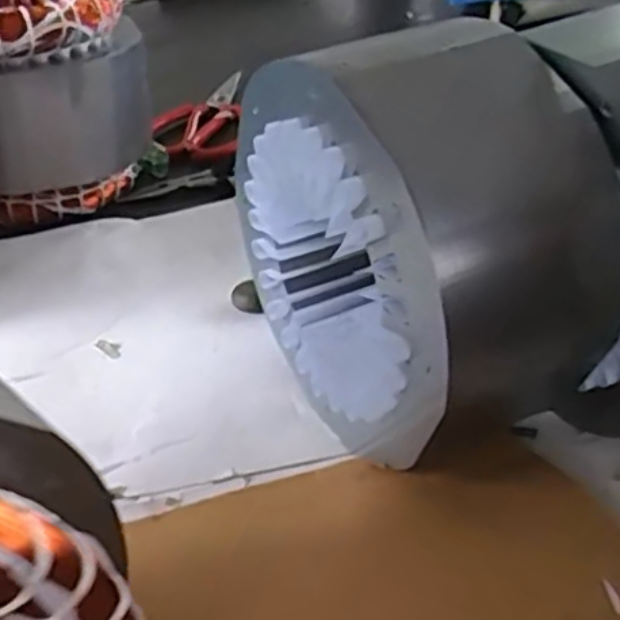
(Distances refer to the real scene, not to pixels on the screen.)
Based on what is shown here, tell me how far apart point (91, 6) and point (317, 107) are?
0.269 m

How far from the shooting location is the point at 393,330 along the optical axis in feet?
0.898

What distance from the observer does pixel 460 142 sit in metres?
0.268

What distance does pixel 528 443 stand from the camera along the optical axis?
335mm

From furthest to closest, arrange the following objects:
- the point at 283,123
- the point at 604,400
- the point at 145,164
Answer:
the point at 145,164, the point at 604,400, the point at 283,123

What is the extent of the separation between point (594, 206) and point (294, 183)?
0.334 feet

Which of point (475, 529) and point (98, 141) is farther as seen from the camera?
point (98, 141)

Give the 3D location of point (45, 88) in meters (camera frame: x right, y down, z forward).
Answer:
(-0.155, -0.130, 0.477)

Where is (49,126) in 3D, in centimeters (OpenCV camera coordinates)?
(-15.7, -11.1, 49.0)

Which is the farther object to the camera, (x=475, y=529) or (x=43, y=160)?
(x=43, y=160)

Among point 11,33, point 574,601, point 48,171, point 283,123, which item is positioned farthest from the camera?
point 48,171

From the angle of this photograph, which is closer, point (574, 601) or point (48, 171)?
point (574, 601)

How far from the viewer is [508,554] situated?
27.7cm

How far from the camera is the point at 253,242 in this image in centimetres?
35.3

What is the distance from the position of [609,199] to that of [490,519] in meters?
0.115

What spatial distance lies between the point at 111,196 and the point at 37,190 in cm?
5.3

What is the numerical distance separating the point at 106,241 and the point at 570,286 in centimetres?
30.9

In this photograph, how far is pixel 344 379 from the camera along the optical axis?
31.8 centimetres

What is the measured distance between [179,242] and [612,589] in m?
0.322

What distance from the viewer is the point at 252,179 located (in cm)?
33.5

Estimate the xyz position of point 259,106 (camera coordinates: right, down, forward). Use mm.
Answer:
(-20, -78, 315)

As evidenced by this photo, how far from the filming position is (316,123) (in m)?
0.276

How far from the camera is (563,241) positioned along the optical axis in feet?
0.905
